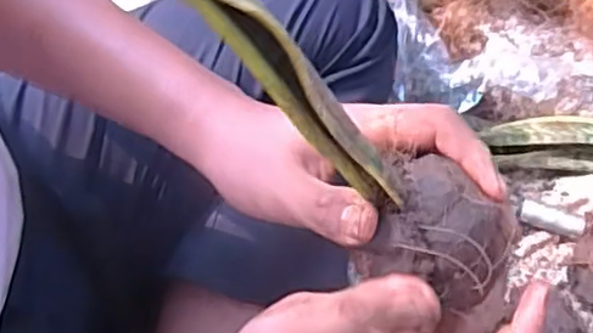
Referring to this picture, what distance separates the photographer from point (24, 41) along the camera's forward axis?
38.2 centimetres

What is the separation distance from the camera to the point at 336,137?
0.878 feet

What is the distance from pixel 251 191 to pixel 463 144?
97 mm

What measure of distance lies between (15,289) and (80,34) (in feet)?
0.577

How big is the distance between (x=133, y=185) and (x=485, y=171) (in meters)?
0.282

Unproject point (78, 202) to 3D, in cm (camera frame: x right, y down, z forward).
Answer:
(-14.5, 2.3, 49.4)

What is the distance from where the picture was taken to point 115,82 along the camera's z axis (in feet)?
1.232

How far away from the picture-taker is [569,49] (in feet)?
2.121

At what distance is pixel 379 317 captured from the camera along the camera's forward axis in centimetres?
29.2

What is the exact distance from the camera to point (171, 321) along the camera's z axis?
1.740 feet

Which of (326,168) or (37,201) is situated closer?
(326,168)

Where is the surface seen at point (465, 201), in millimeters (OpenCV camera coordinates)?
(68, 13, 300)

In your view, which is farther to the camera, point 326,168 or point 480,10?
point 480,10

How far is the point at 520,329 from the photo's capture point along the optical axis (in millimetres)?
304

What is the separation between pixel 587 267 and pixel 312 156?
367 mm

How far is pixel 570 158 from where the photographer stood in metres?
0.659

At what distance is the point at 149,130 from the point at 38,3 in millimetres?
90

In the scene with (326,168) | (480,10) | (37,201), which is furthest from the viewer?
(480,10)

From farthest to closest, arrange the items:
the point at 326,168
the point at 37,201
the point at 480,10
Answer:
the point at 480,10
the point at 37,201
the point at 326,168

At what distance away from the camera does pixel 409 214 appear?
0.298 metres

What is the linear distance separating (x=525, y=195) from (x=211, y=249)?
0.297 metres

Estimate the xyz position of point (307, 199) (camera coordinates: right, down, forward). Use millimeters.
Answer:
(5, 14, 317)
